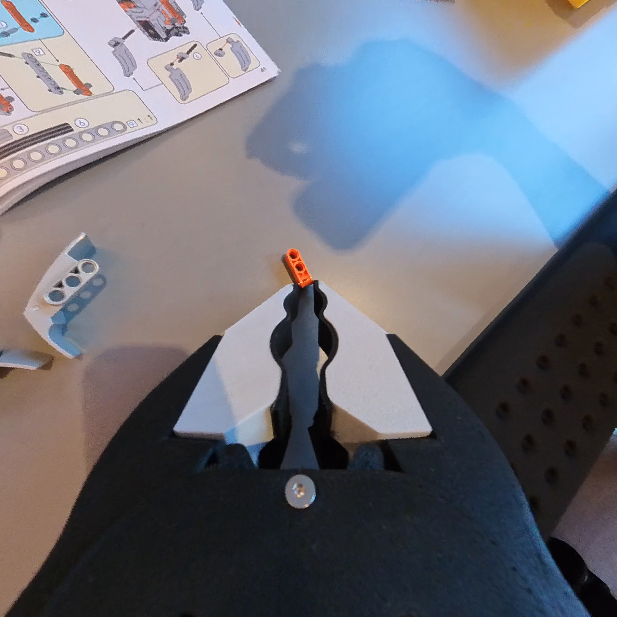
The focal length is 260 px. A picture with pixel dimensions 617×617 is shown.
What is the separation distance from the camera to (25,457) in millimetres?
117

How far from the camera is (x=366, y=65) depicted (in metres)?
0.19

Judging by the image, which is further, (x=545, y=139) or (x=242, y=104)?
(x=545, y=139)

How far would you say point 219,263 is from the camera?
14.9 cm

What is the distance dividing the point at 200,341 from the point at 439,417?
0.12 metres

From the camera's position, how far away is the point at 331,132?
0.582 feet

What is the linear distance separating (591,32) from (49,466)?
53.8 centimetres

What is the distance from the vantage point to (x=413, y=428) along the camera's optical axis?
65mm

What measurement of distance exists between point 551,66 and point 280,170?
10.99 inches

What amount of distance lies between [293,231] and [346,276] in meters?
0.04

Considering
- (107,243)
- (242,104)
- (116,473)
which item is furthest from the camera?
(242,104)

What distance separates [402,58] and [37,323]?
284 millimetres

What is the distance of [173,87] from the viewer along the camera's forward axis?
0.511ft

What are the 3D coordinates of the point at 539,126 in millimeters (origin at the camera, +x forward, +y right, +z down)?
(222, 196, -154)

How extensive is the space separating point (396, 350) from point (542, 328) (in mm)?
142

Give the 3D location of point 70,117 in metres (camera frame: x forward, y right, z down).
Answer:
(0.136, -0.123, -0.099)

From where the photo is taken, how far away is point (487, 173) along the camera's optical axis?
20.2cm

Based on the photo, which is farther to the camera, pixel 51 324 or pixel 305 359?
pixel 305 359

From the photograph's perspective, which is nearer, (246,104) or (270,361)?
(270,361)

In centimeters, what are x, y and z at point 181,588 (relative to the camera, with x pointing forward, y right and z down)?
(3.9, -1.9, 4.2)

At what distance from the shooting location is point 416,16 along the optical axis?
209 millimetres

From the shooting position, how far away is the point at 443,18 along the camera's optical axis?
21.5 centimetres

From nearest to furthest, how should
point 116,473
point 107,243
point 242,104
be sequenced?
1. point 116,473
2. point 107,243
3. point 242,104
